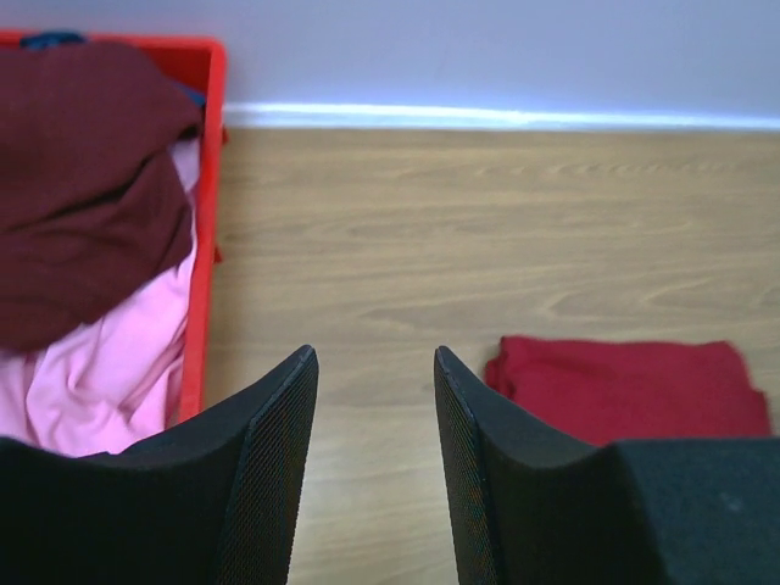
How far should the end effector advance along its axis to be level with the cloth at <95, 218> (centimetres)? Approx. 16.9 cm.
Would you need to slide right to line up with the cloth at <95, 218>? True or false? false
